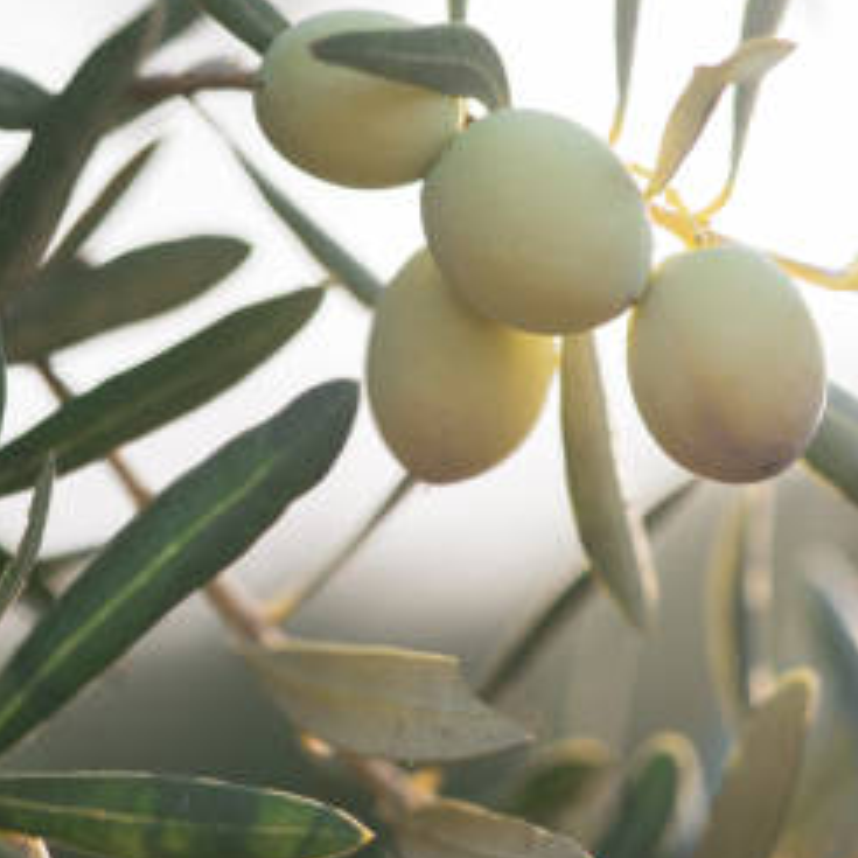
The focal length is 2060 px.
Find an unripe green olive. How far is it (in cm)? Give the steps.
Pixel: (537, 222)
Opposite edges: (450, 145), (628, 306)
Span in pixels = √((628 - 450)² + (306 - 145)²) = 240 px
Actual span ≈ 2.2 cm
Depth = focal length × actual span / span in pixels = 2060 × 2.2 / 240 = 18.9 cm
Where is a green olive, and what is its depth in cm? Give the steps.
Pixel: (726, 365)
Opposite edges: (698, 253), (754, 478)
Span in pixels = √((754 - 698)² + (478 - 253)²) = 232 px
Actual span ≈ 2.2 cm
Depth = focal length × actual span / span in pixels = 2060 × 2.2 / 232 = 19.5 cm
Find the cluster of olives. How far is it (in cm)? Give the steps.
Pixel: (537, 278)
Opposite edges: (257, 96), (803, 446)
Span in pixels = √((803 - 257)² + (446 - 96)²) = 649 px
Actual span ≈ 6.1 cm
Depth = focal length × actual span / span in pixels = 2060 × 6.1 / 649 = 19.4 cm
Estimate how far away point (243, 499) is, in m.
0.188
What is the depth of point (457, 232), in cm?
19.0
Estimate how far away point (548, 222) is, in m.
0.188
